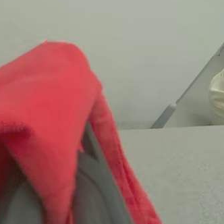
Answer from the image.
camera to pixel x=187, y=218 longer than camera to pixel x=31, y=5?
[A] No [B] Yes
A
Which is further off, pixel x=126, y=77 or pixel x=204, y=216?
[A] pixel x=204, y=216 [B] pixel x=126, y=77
B
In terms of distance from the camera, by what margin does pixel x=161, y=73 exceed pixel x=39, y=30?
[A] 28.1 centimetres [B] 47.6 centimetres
A
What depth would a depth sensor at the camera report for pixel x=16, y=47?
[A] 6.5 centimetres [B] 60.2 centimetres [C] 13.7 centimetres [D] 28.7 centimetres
B
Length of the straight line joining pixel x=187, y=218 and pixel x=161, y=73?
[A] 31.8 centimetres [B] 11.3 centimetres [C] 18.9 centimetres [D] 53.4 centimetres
D
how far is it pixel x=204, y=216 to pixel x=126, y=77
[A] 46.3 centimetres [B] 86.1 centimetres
A
